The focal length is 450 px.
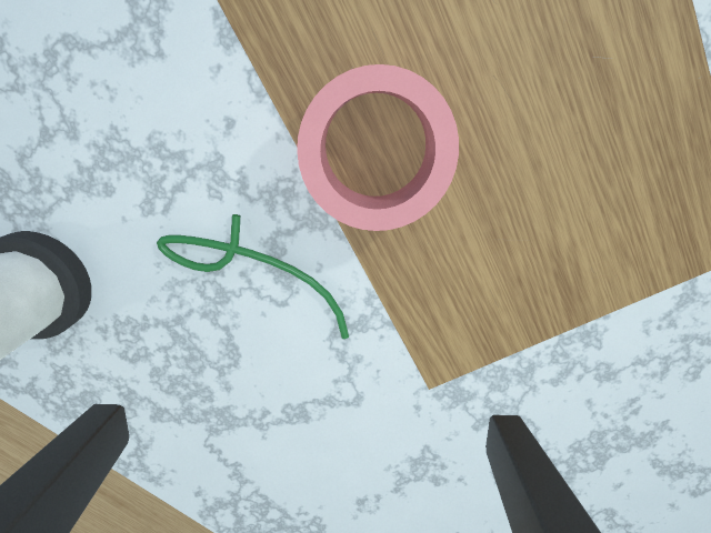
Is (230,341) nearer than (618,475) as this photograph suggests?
Yes

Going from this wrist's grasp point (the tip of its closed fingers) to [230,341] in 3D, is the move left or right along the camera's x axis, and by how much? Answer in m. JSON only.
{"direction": "left", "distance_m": 0.100}

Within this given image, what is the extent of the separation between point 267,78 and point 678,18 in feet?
0.950

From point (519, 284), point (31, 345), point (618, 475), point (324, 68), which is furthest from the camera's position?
point (618, 475)

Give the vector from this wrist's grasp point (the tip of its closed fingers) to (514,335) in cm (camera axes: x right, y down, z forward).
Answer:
(15.0, 2.5, 29.6)

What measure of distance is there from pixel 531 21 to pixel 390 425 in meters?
0.353

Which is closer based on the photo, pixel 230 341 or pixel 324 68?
pixel 324 68

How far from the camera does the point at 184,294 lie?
0.386 m

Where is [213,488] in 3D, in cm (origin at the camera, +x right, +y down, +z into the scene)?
(-14.3, 22.4, 45.7)

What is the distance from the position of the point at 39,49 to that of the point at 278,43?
0.564 feet

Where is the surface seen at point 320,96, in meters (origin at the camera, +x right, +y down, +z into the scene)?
(-0.022, -0.108, 0.286)

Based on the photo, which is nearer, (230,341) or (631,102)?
(631,102)

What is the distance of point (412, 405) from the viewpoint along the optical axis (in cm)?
42.1

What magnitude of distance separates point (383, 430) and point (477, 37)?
34.2 cm

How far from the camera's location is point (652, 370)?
40.6 centimetres

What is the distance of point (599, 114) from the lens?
0.333m

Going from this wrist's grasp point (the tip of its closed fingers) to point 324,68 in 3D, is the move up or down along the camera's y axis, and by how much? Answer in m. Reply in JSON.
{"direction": "up", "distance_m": 0.178}

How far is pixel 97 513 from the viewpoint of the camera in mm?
1330

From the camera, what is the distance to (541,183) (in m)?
0.351

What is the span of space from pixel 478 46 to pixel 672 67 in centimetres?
14.0

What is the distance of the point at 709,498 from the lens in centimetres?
45.4

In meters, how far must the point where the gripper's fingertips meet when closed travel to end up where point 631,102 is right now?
0.350

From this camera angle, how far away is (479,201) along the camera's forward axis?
356mm

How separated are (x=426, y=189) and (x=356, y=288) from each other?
4.52 inches

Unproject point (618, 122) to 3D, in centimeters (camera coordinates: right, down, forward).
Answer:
(19.5, -10.7, 33.5)

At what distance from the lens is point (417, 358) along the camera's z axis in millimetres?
403

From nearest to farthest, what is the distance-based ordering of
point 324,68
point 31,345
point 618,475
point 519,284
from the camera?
point 324,68 < point 519,284 < point 31,345 < point 618,475
